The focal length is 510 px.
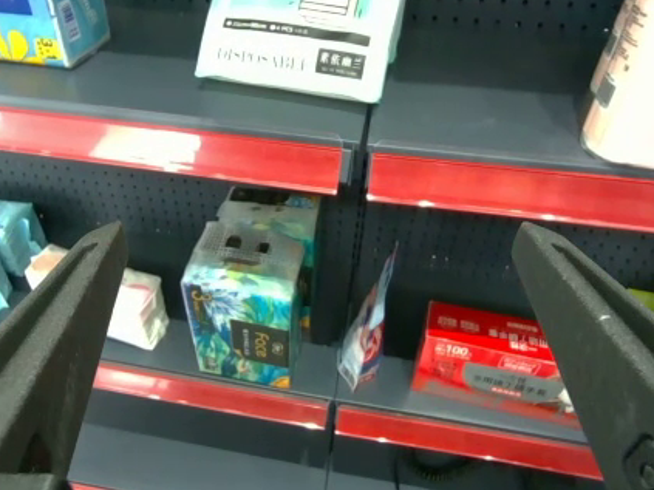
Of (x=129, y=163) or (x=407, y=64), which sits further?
(x=407, y=64)

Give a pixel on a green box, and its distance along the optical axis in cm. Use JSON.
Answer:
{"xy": [252, 299], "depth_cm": 58.0}

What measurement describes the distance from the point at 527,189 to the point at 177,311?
56.5 cm

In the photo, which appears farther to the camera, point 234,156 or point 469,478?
point 469,478

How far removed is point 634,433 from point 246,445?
39.58 inches

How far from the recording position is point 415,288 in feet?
2.773

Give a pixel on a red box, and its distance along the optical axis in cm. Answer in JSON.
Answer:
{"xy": [495, 357], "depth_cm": 64.6}

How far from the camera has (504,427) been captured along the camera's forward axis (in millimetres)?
685

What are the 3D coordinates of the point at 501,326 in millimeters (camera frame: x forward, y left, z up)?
(666, -222, -106)

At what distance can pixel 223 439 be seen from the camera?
1.000m

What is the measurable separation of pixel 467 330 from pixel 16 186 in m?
0.774

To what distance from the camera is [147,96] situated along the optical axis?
458 mm

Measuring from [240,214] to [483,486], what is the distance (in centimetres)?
73.3

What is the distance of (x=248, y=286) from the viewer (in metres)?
0.580

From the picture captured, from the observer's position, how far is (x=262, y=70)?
47.0 centimetres

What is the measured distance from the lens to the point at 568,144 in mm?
446

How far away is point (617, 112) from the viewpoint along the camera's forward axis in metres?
0.409

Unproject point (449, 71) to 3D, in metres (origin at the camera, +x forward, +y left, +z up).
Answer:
(0.549, -0.127, 0.181)

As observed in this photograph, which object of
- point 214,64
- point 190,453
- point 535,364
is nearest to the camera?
point 214,64
